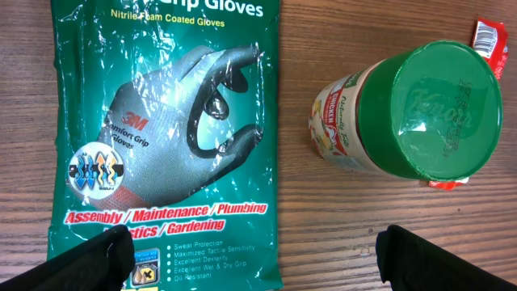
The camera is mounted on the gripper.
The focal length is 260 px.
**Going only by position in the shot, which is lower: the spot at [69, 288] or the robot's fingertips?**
The spot at [69, 288].

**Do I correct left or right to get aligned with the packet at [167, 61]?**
Left.

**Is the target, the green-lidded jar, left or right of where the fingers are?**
Right.

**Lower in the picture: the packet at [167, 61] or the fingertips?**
The fingertips.

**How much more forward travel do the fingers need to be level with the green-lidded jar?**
0.039 m.

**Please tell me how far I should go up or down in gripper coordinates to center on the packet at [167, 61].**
Up: 0.049 m.

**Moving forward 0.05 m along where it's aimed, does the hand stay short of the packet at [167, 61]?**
Yes.

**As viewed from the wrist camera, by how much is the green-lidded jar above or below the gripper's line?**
Up: 0.031 m.

